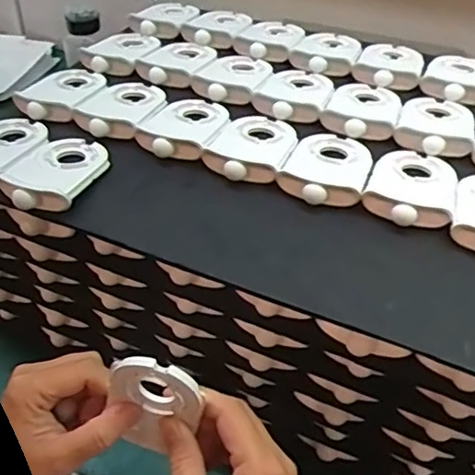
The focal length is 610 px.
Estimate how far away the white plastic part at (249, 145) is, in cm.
46.7
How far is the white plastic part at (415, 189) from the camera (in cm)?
43.1
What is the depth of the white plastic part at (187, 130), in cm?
48.3
